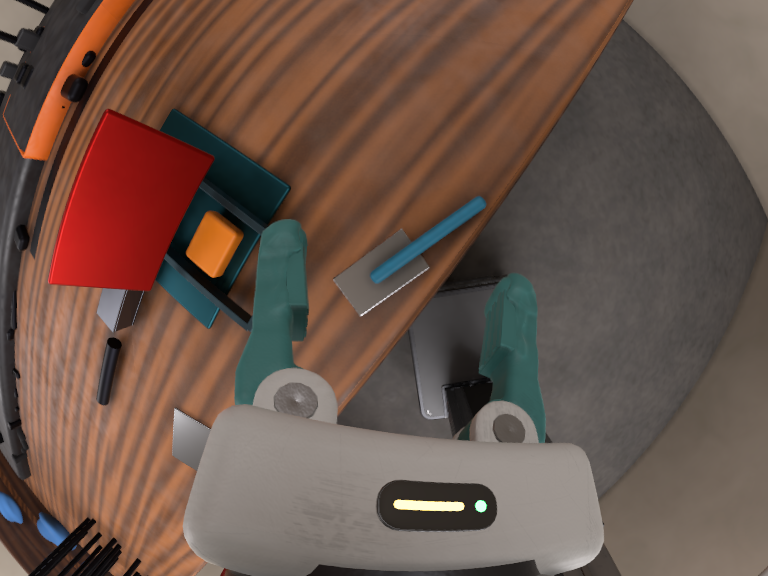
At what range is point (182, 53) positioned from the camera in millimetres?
305

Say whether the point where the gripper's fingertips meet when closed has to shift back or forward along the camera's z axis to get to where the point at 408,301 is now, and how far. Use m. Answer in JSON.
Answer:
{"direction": "forward", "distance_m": 0.215}

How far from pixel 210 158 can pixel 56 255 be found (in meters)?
0.18

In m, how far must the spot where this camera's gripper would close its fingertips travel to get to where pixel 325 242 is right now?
0.23

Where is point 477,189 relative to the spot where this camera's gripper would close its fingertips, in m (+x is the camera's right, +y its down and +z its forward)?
(0.089, -0.094, 0.192)

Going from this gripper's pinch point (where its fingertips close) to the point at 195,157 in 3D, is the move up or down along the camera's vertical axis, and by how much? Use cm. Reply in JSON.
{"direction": "up", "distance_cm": 11.7}

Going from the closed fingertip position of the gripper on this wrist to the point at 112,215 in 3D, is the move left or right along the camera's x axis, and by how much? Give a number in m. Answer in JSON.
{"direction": "left", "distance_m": 0.252}

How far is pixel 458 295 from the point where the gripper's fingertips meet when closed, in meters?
0.87

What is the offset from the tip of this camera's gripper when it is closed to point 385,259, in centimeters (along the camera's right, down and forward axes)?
(-0.6, -2.1, 20.6)

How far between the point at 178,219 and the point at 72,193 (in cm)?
12.2

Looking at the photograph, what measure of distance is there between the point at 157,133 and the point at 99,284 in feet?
0.53

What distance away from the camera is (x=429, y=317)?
3.231ft

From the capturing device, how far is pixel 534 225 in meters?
1.15

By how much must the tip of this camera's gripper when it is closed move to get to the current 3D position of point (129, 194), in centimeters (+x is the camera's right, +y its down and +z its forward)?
(-23.5, -7.6, 9.6)

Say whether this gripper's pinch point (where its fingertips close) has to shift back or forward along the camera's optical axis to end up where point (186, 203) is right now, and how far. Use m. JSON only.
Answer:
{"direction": "forward", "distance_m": 0.157}

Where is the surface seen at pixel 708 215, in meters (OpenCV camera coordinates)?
(1.706, -0.381, 1.053)

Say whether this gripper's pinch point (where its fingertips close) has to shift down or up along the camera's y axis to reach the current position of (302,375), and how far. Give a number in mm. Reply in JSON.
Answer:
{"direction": "down", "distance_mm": 27}

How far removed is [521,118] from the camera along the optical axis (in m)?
0.30

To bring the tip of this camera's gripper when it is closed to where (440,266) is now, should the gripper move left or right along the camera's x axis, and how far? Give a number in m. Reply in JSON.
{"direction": "right", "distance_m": 0.051}

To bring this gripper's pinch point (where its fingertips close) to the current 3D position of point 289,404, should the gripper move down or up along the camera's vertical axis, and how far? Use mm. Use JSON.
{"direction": "down", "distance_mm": 32}
